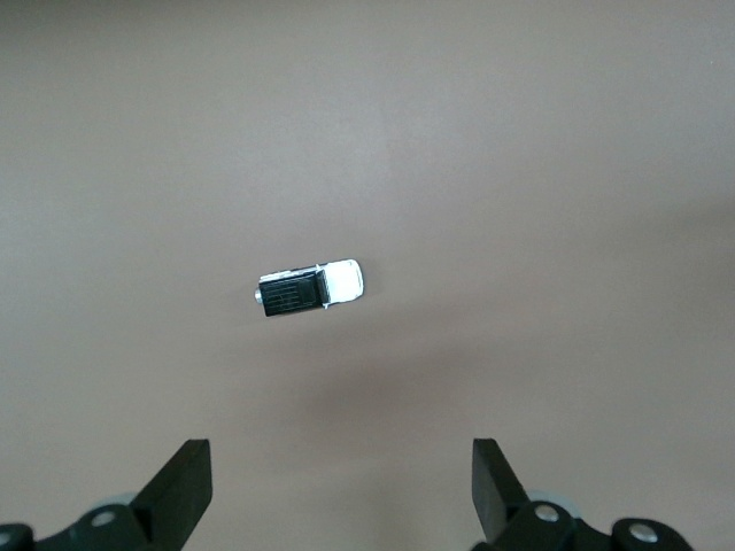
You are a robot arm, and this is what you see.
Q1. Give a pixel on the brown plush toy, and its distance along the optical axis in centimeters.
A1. Not in frame

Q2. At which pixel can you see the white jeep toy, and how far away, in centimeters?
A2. (308, 288), 53.6 cm

